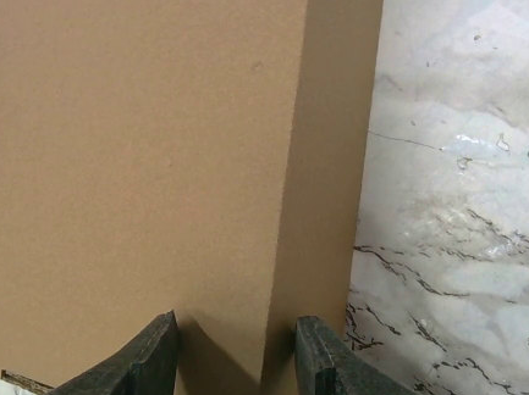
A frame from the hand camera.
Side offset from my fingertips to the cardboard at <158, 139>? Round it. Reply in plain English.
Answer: The left/right gap between the gripper fingers and the cardboard at <158, 139> measures 3 centimeters left.
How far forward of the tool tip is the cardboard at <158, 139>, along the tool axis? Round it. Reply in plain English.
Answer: In the pointing direction, the distance still to close between the jaws and the cardboard at <158, 139> is 5 centimeters.
